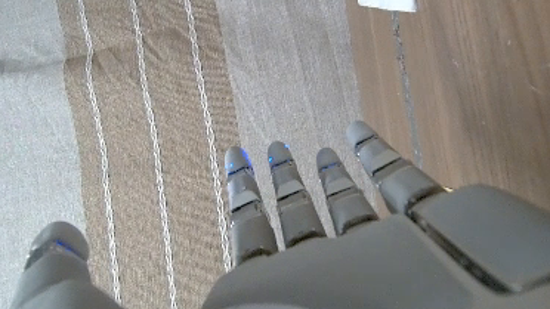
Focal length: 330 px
Question: Measure how far point x=14, y=51 and point x=490, y=181 are from each other. Measure in inches.
Answer: about 33.2 inches

Question: How far is point x=512, y=85 from where the picture was taken? Measure in inches.
Answer: about 6.1 inches

Question: Order point x=46, y=203 and point x=490, y=181 by distance to the camera: which is closest?
Answer: point x=490, y=181

